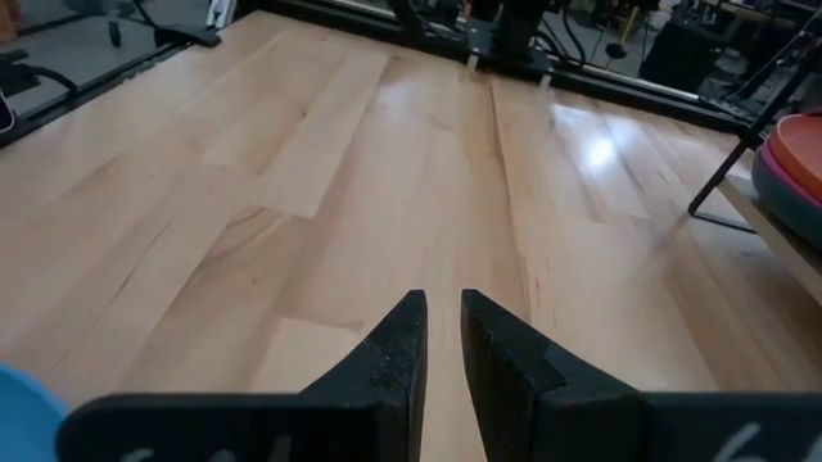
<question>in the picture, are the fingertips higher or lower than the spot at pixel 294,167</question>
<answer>lower</answer>
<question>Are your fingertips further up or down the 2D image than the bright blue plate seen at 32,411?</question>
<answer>up</answer>
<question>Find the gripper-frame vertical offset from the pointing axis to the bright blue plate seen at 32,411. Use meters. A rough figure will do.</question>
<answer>down: 0.04 meters</answer>
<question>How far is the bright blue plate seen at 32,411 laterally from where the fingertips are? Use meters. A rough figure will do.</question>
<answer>left: 0.13 meters</answer>
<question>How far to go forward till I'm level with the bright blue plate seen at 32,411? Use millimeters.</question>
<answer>6 millimeters</answer>
